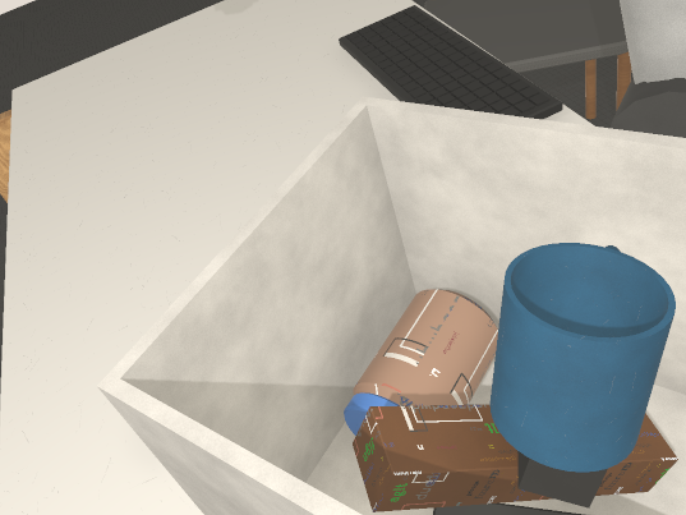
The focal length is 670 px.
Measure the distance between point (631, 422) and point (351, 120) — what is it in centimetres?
24.5

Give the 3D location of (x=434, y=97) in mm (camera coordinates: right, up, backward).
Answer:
(112, 194, -814)

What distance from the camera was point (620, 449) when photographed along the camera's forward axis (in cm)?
34.0

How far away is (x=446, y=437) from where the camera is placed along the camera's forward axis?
393 mm

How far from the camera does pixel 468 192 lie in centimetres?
46.7

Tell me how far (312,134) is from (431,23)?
0.842ft

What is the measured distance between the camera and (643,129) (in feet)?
1.474

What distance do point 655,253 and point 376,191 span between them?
7.44 inches

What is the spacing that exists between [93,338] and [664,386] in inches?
20.56

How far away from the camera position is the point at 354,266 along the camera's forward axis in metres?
0.499

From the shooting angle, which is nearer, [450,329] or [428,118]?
[428,118]

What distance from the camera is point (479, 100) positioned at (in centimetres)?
78.4

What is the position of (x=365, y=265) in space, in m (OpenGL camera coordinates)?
(0.017, -0.005, -0.512)

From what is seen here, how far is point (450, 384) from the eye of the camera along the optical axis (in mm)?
476

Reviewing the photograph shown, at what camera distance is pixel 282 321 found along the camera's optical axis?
1.449ft
